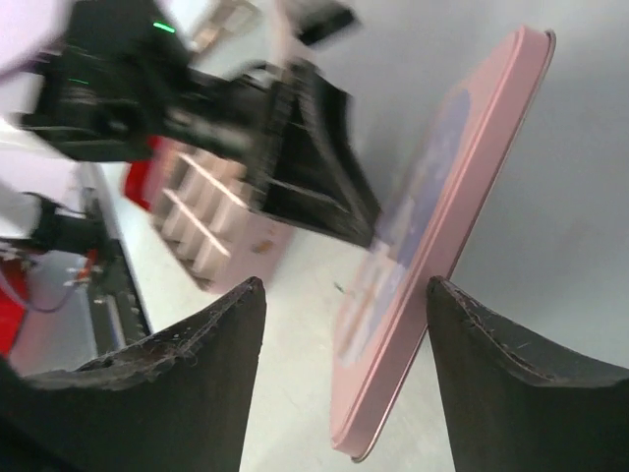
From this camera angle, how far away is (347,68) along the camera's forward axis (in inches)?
16.14

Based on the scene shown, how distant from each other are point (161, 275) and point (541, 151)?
50.2 centimetres

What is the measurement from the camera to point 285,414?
36.9cm

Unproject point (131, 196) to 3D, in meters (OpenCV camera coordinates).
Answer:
(-0.299, -0.065, 0.717)

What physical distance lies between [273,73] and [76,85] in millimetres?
125

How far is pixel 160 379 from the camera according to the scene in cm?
7.1

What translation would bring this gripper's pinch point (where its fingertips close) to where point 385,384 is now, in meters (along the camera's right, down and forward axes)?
(0.016, 0.037, 0.007)

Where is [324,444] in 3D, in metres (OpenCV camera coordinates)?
(0.009, 0.164, 0.331)

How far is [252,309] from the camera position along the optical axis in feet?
0.433

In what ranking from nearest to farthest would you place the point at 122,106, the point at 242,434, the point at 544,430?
the point at 544,430 → the point at 242,434 → the point at 122,106

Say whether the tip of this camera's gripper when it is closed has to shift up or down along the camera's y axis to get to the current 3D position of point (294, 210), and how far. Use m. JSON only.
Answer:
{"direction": "up", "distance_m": 0.035}

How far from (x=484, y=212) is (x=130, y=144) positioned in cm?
24.8

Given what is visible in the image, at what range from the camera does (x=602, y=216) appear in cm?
22.4

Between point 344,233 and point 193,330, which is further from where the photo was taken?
point 344,233

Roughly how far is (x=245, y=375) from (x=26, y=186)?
1.061 metres

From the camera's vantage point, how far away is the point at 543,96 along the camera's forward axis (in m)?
0.263

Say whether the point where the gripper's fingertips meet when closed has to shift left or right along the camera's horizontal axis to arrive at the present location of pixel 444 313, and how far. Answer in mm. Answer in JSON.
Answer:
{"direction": "right", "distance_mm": 27}

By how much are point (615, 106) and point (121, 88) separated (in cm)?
29.7

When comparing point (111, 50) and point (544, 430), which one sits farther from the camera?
point (111, 50)

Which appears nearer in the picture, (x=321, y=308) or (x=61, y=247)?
(x=321, y=308)

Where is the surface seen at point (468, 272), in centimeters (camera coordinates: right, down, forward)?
(10.3, 2.5, 27.5)

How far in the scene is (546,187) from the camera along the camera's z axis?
0.249 m

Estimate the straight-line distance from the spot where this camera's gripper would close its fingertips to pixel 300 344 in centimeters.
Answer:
24.0

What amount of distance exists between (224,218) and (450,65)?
24.2 cm

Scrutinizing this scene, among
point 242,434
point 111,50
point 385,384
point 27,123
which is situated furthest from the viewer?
point 27,123

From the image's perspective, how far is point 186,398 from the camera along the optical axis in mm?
81

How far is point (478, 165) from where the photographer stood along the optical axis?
0.133 meters
